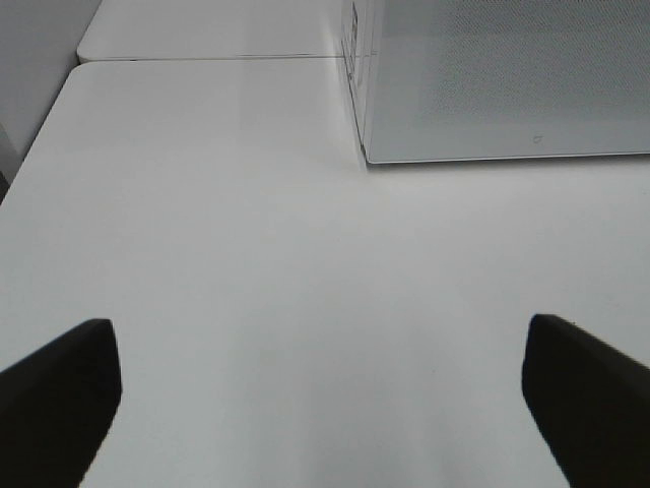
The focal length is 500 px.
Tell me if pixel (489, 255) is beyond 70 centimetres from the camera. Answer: No.
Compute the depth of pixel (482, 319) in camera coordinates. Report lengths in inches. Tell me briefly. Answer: The distance between the lens and pixel (482, 319) is 14.9 inches.
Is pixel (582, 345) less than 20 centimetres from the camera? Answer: Yes.
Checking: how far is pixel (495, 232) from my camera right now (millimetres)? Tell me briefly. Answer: From the lens, pixel (495, 232) is about 433 millimetres away.
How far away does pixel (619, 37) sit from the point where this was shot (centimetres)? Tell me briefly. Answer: The estimated depth of pixel (619, 37) from the camera is 40.4 centimetres.
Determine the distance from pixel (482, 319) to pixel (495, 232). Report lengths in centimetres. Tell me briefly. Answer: The straight-line distance between pixel (482, 319) and pixel (495, 232) is 8.9 centimetres.
